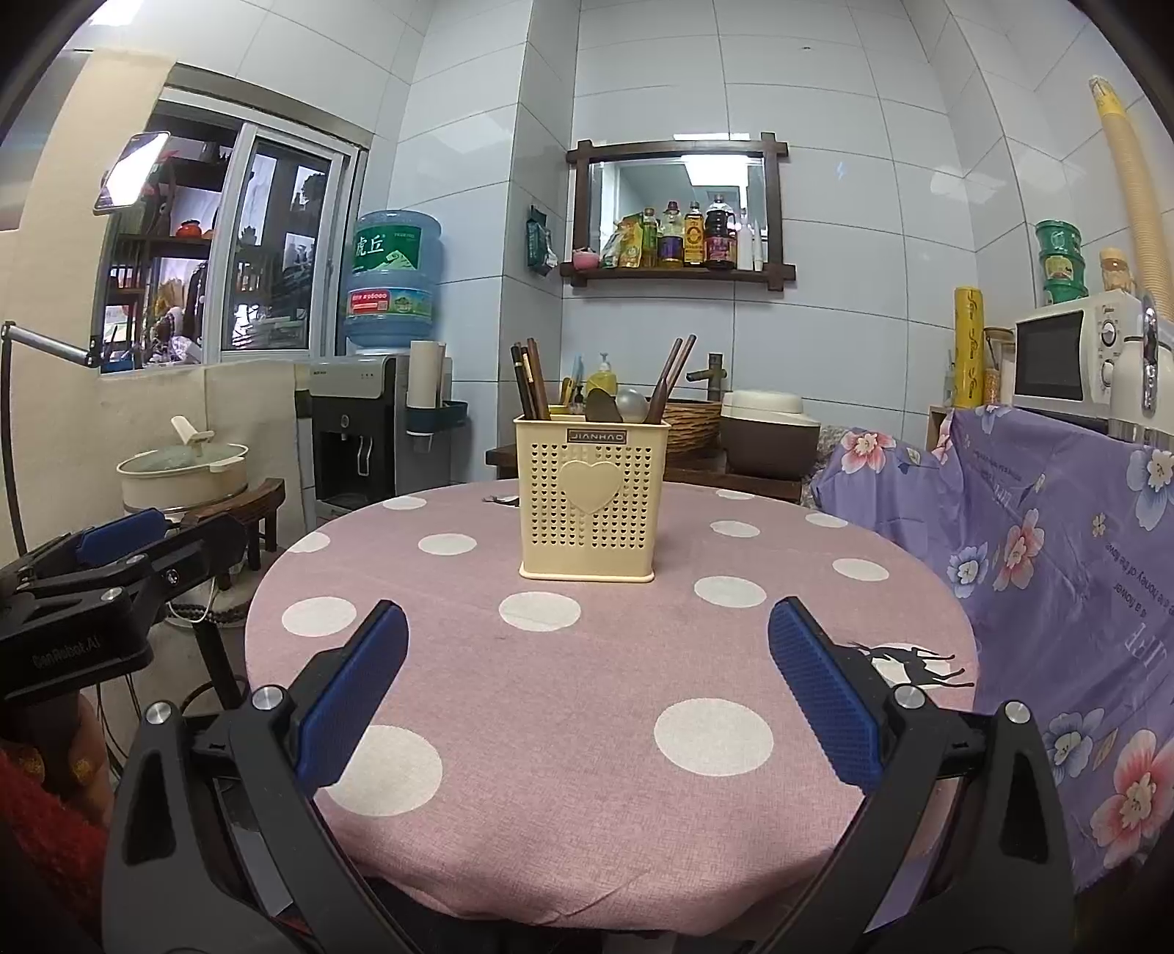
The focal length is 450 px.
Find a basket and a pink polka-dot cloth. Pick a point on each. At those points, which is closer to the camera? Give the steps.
Basket: at (588, 481), depth ~ 41.4 cm
Pink polka-dot cloth: at (572, 753), depth ~ 21.3 cm
Compare the depths: 21.3 < 41.4
Answer: pink polka-dot cloth
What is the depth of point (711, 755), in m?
0.21
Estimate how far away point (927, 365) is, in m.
1.13
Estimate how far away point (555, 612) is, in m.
0.37
